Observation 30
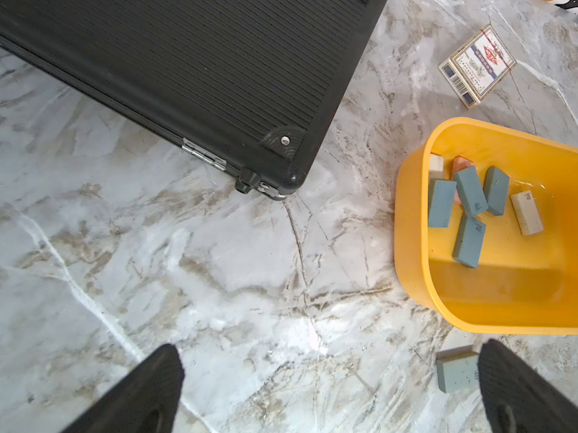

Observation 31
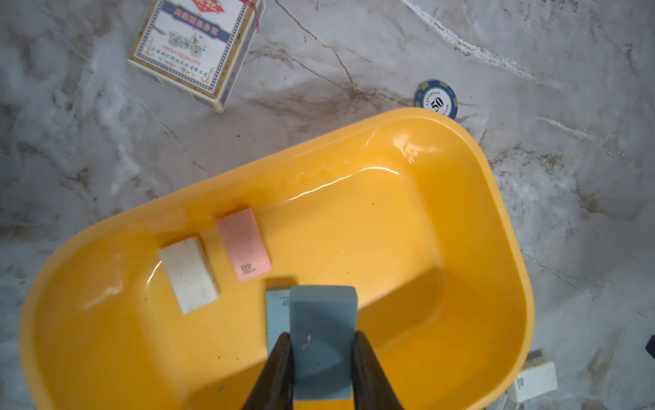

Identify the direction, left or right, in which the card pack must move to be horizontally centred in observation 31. right
